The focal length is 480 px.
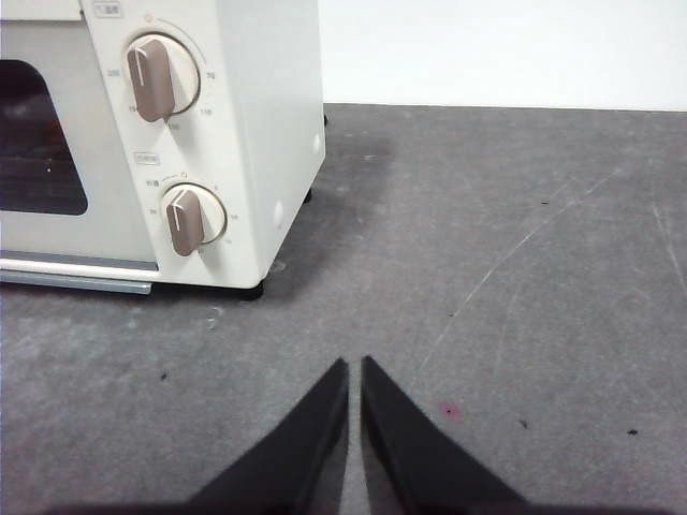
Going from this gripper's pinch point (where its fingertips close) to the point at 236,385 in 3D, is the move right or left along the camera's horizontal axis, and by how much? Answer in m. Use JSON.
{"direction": "left", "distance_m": 0.065}

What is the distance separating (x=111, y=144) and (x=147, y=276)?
8.6cm

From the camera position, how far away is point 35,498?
0.22 meters

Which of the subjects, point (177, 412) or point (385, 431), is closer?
point (385, 431)

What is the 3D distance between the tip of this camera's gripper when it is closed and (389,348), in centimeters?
17.4

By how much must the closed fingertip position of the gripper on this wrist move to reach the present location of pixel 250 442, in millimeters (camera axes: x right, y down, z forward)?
(-51, 63, 117)

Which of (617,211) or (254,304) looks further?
(617,211)

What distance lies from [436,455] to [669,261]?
0.37 meters

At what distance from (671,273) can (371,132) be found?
365 mm

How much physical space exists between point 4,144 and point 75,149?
4.5 centimetres

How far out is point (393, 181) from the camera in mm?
488

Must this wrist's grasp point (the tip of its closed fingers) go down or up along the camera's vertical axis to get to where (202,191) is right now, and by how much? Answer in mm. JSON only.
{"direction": "up", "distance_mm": 64}

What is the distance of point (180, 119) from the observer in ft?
0.79

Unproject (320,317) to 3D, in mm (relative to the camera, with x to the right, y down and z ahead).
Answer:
(-21, 40, 318)

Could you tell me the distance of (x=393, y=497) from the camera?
3.01 inches

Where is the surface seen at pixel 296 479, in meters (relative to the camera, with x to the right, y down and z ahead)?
(-0.008, 0.032, 0.070)

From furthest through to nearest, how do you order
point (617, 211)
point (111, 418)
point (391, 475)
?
point (617, 211), point (111, 418), point (391, 475)

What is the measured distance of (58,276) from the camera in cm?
31.5

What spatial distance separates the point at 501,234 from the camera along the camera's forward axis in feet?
1.32

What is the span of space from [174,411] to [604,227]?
35.9cm

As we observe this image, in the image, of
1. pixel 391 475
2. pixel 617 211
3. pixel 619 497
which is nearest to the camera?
pixel 391 475

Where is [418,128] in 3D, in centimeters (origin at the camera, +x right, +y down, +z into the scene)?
(8.4, -16.4, 61.8)

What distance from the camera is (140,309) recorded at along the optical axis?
0.33 meters

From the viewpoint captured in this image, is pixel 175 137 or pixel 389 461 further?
pixel 175 137

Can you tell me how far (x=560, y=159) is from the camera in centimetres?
53.2

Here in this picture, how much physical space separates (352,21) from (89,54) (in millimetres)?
488

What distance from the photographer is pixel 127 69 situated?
0.23m
